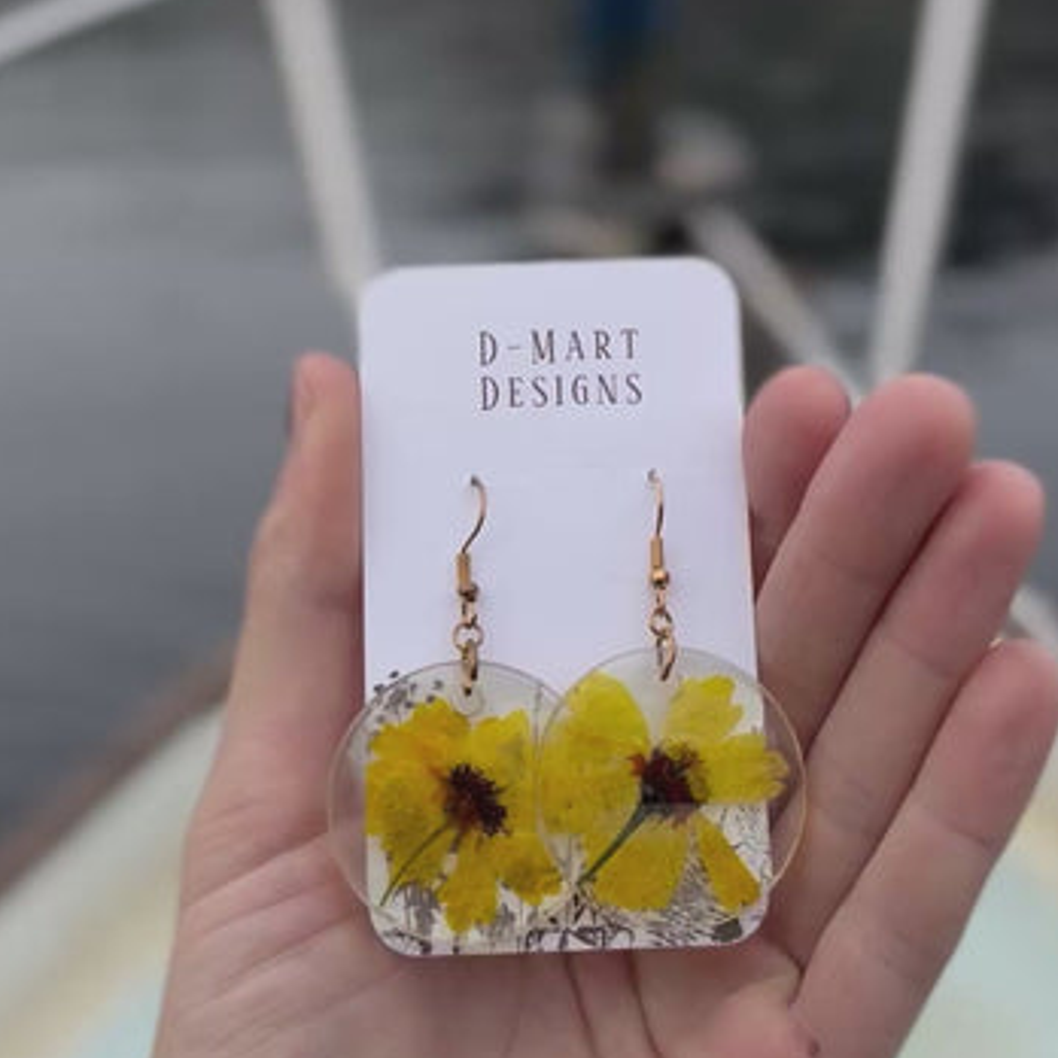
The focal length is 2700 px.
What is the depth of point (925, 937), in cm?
33.1
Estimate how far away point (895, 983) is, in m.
0.33
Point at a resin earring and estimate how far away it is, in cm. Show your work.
Position in the image: (448, 795)
Opposite edges: (442, 953), (472, 478)
Size in pixels = sqrt((472 - 442)^2 + (953 - 478)^2) = 476 px
Actual size: about 6.1 cm
Depth = focal length * actual size / size in pixels = 2700 * 6.1 / 476 = 34.6 cm
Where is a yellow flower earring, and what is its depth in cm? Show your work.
Position in the image: (667, 788)
Opposite edges: (655, 472), (667, 947)
Size in pixels = sqrt((667 - 655)^2 + (947 - 472)^2) = 475 px
Actual size: about 6.1 cm
Depth = focal length * actual size / size in pixels = 2700 * 6.1 / 475 = 34.7 cm
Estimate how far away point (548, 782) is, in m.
0.35
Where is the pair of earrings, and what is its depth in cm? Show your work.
Position in the image: (570, 795)
Opposite edges: (332, 807), (801, 776)
Size in pixels = sqrt((801 - 332)^2 + (807 - 776)^2) = 470 px
Actual size: about 6.1 cm
Depth = focal length * actual size / size in pixels = 2700 * 6.1 / 470 = 35.0 cm
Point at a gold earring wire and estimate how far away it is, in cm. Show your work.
Position in the image: (469, 597)
Opposite edges: (466, 688), (475, 475)
Size in pixels = sqrt((475 - 466)^2 + (688 - 475)^2) = 213 px
Actual size: about 2.8 cm
Depth = focal length * actual size / size in pixels = 2700 * 2.8 / 213 = 35.5 cm
